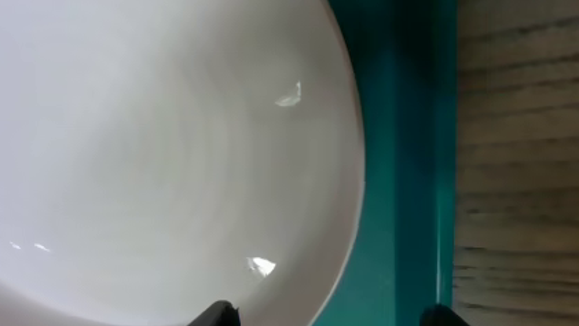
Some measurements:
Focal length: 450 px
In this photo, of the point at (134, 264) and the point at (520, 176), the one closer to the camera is the point at (520, 176).
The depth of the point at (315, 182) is 13 cm.
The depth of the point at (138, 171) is 15 cm.
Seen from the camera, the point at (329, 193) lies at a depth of 13 cm.
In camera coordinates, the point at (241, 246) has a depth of 15 cm.
